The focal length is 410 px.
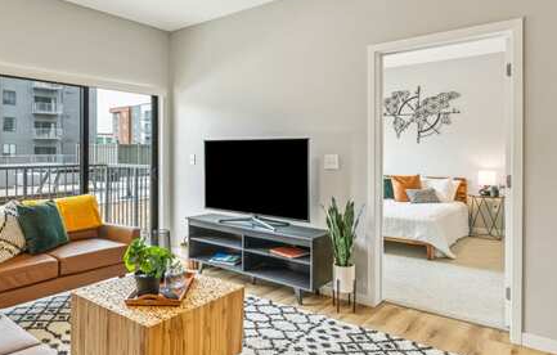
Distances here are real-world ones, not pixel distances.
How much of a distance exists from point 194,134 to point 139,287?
2.71m

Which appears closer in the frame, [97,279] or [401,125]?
[97,279]

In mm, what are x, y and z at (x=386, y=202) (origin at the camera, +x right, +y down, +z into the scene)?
(1516, 345, 5992)

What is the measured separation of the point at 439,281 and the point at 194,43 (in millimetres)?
3591

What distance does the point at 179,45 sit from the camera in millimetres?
4769

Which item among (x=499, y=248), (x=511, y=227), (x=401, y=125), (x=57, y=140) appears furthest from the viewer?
(x=401, y=125)

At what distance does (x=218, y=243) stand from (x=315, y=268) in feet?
3.50

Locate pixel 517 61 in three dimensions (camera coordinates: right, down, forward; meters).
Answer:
(1.54, -0.76, 2.73)

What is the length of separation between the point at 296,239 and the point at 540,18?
7.42ft

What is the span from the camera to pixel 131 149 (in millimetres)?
4894

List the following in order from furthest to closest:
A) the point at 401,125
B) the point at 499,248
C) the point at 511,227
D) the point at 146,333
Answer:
the point at 401,125
the point at 499,248
the point at 511,227
the point at 146,333

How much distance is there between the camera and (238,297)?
7.95 ft

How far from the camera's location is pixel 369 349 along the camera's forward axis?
2700mm

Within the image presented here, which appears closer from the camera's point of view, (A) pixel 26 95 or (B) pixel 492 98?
(A) pixel 26 95

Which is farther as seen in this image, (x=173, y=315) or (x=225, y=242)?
(x=225, y=242)

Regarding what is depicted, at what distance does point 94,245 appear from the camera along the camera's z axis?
3.47 meters

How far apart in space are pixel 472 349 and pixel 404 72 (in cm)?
506

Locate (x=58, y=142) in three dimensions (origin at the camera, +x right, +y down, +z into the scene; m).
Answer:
(-2.33, -0.38, 4.18)

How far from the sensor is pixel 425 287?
392 centimetres

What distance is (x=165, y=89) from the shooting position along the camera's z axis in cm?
485

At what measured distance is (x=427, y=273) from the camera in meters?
4.34

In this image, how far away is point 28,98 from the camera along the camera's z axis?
388 centimetres

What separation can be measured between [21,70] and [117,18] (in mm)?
1229
